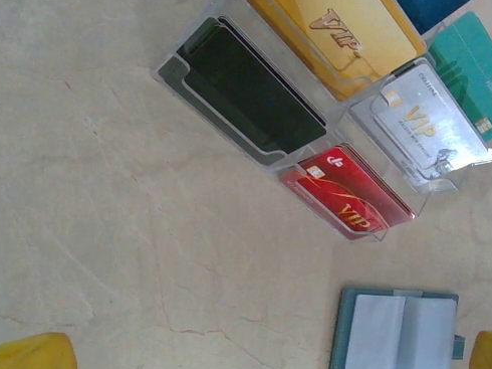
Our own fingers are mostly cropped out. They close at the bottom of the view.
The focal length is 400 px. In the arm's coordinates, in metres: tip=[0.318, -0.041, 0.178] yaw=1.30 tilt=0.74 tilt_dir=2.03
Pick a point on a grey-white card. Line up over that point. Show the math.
Grey-white card: at (419, 123)
Spot straight below the gripper: (113, 268)
Offset right in the picture ≈ 0.168 m
Offset up in the picture ≈ 0.088 m
Picture right, in the arm's axes = (cos(yaw), sin(yaw)) = (cos(1.30), sin(1.30)) = (0.267, 0.964)
Picture up, in the arm's axes = (-sin(yaw), cos(yaw)) = (-0.964, 0.267)
Move = offset right × picture right + offset up × picture up = 0.168 × (0.267, 0.964) + 0.088 × (-0.964, 0.267) = (-0.040, 0.185) m
Goal = tip + move = (0.318, -0.041) + (-0.040, 0.185) = (0.278, 0.144) m
Distance to move = √((-0.040)² + 0.185²) = 0.189 m
Lined up before moving (within 0.02 m)? 0.189 ≥ 0.02, so no
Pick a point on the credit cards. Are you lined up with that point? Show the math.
Credit cards: at (335, 28)
Spot straight below the gripper: (113, 268)
Offset right in the picture ≈ 0.097 m
Offset up in the picture ≈ 0.132 m
Picture right, in the arm's axes = (cos(yaw), sin(yaw)) = (cos(1.30), sin(1.30)) = (0.267, 0.964)
Picture up, in the arm's axes = (-sin(yaw), cos(yaw)) = (-0.964, 0.267)
Move = offset right × picture right + offset up × picture up = 0.097 × (0.267, 0.964) + 0.132 × (-0.964, 0.267) = (-0.101, 0.129) m
Goal = tip + move = (0.318, -0.041) + (-0.101, 0.129) = (0.217, 0.088) m
Distance to move = √((-0.101)² + 0.129²) = 0.164 m
Lined up (within 0.02 m)? 0.164 ≥ 0.02, so no
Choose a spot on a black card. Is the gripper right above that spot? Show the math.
Black card: at (249, 87)
Spot straight below the gripper: (113, 268)
Offset right in the picture ≈ 0.063 m
Offset up in the picture ≈ 0.103 m
Picture right, in the arm's axes = (cos(yaw), sin(yaw)) = (cos(1.30), sin(1.30)) = (0.267, 0.964)
Picture up, in the arm's axes = (-sin(yaw), cos(yaw)) = (-0.964, 0.267)
Move = offset right × picture right + offset up × picture up = 0.063 × (0.267, 0.964) + 0.103 × (-0.964, 0.267) = (-0.082, 0.088) m
Goal = tip + move = (0.318, -0.041) + (-0.082, 0.088) = (0.236, 0.047) m
Distance to move = √((-0.082)² + 0.088²) = 0.120 m
Lined up (within 0.02 m)? 0.120 ≥ 0.02, so no
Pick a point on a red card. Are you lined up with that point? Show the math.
Red card: at (349, 198)
Spot straight below the gripper: (113, 268)
Offset right in the picture ≈ 0.151 m
Offset up in the picture ≈ 0.041 m
Picture right, in the arm's axes = (cos(yaw), sin(yaw)) = (cos(1.30), sin(1.30)) = (0.267, 0.964)
Picture up, in the arm's axes = (-sin(yaw), cos(yaw)) = (-0.964, 0.267)
Move = offset right × picture right + offset up × picture up = 0.151 × (0.267, 0.964) + 0.041 × (-0.964, 0.267) = (0.001, 0.157) m
Goal = tip + move = (0.318, -0.041) + (0.001, 0.157) = (0.319, 0.116) m
Distance to move = √(0.001² + 0.157²) = 0.157 m
Lined up (within 0.02 m)? 0.157 ≥ 0.02, so no
